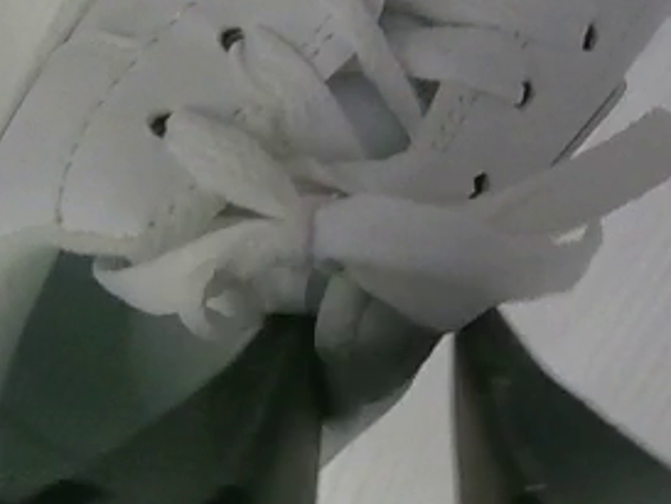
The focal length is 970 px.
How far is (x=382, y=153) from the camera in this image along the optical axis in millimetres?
115

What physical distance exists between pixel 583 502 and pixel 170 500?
3.0 centimetres

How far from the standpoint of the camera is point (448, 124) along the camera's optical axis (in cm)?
11.4

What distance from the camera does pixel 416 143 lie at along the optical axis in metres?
0.113

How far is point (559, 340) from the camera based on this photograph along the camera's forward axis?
0.781ft

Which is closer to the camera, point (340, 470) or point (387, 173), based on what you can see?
point (387, 173)

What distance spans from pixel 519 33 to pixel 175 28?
42 mm

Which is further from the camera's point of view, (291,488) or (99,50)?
(99,50)

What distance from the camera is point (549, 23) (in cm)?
11.5

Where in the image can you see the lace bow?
(409, 242)

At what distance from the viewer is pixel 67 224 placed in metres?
0.121

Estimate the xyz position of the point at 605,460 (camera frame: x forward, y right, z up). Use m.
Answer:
(0.082, 0.023, -0.018)

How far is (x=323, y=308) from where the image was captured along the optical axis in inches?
4.44

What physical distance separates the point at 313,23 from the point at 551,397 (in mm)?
51

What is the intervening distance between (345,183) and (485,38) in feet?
0.081

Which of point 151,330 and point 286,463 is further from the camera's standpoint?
point 151,330

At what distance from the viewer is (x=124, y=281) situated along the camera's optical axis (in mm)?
119

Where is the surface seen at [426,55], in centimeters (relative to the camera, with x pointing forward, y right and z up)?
(11.3, 1.1, 2.3)
